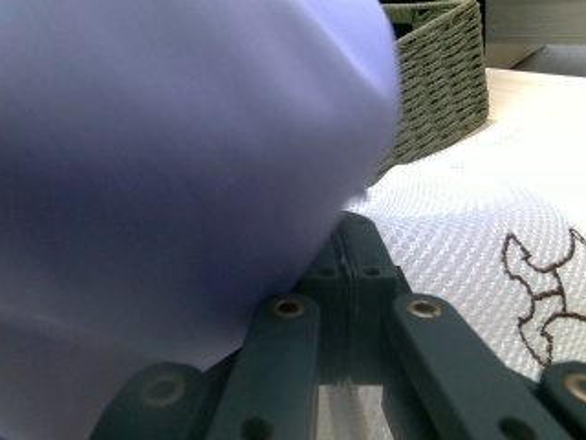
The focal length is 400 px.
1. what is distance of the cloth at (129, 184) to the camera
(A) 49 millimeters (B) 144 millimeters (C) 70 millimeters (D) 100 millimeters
C
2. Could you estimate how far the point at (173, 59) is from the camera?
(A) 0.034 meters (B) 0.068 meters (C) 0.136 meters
B
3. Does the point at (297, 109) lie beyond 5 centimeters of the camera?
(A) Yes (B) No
A
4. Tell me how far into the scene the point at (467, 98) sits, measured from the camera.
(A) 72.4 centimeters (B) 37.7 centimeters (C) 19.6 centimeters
B
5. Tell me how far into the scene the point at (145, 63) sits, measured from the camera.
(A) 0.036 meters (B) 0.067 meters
B
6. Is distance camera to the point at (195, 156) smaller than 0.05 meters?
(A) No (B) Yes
A
